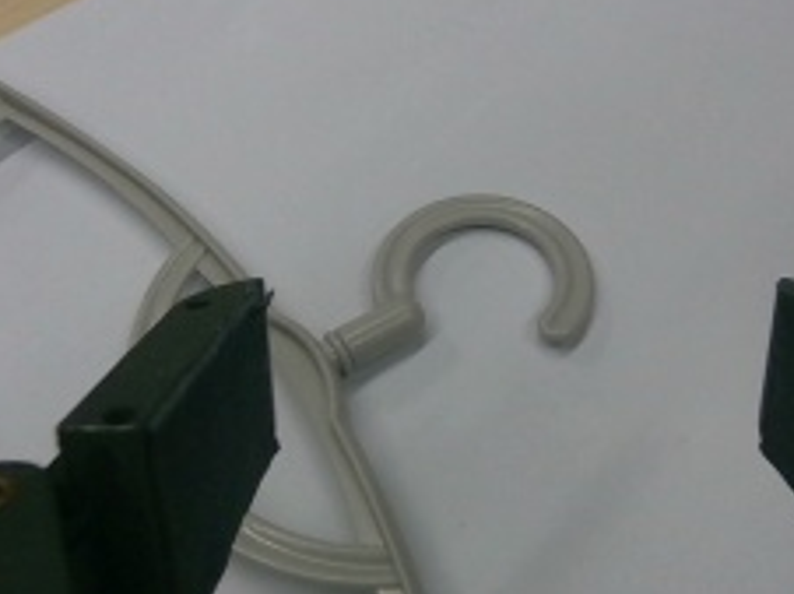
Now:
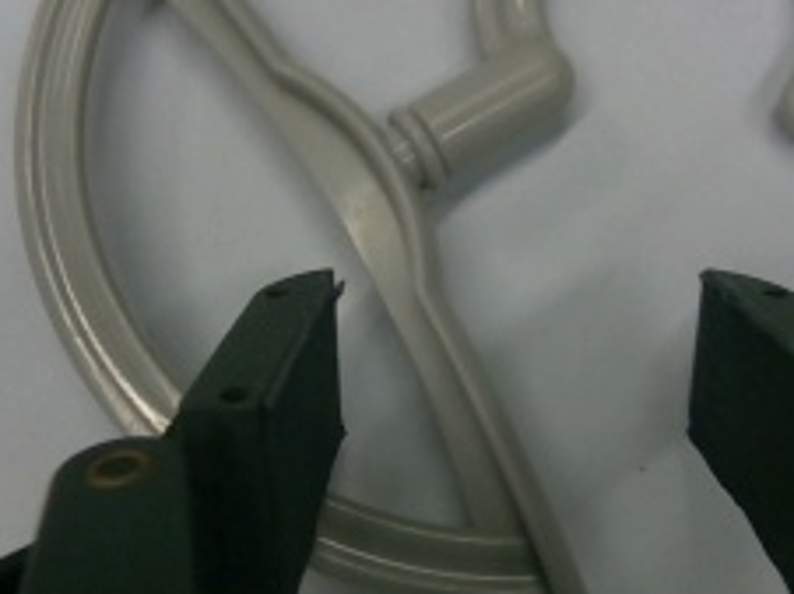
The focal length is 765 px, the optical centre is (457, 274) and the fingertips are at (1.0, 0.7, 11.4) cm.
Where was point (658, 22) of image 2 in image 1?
[475, 289]
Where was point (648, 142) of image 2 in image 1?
[469, 349]
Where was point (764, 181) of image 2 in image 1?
[534, 367]
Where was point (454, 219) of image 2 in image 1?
[358, 394]
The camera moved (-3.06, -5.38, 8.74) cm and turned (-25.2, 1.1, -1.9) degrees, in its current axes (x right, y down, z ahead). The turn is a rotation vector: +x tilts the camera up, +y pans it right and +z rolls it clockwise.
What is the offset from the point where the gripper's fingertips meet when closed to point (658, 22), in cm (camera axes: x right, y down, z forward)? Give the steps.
Same point in image 1: (475, 289)
Lens distortion: small
Without the rotation = (475, 289) rotated by (25.2, -1.1, 1.9) degrees = (467, -67)
Parallax in x = 467 - 658 = -191 px
Pixels from centre = 467 - 457 = 10 px
Depth = (focal length * move right - pixels from centre * move ahead) / parallax = (765 * (-3.06) - 10 * 8.74) / (-191) = (-2340.9 - 87.4) / (-191) = -2428.3 / (-191) = 12.7 cm
Right of the camera = (x - centre x) * depth / focal length = (658 - 457) * 12.7 / 765 = 3.3 cm
Down from the camera = (y - centre y) * depth / focal length = (22 - 274) * 12.7 / 765 = -4.2 cm
From the fingertips = (right, down, depth) - fingertips = (3.3, -4.2, 12.7) - (1.0, 0.7, 11.4) = (2.3, -4.9, 1.3) cm
Between the fingers? no
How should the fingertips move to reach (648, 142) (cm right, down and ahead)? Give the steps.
Same point in image 1: (469, 349)
Lens distortion: small
Without the rotation = (469, 349) rotated by (25.2, -1.1, 1.9) degrees = (458, 2)
Parallax in x = 458 - 648 = -190 px
Pixels from centre = 458 - 457 = 1 px
Depth = (focal length * move right - pixels from centre * move ahead) / parallax = (765 * (-3.06) - 1 * 8.74) / (-190) = (-2340.9 - 8.74) / (-190) = -2349.64 / (-190) = 12.4 cm
Right of the camera = (x - centre x) * depth / focal length = (648 - 457) * 12.4 / 765 = 3.1 cm
Down from the camera = (y - centre y) * depth / focal length = (142 - 274) * 12.4 / 765 = -2.1 cm
From the fingertips = (right, down, depth) - fingertips = (3.1, -2.1, 12.4) - (1.0, 0.7, 11.4) = (2.1, -2.8, 1.0) cm
Between the fingers? no
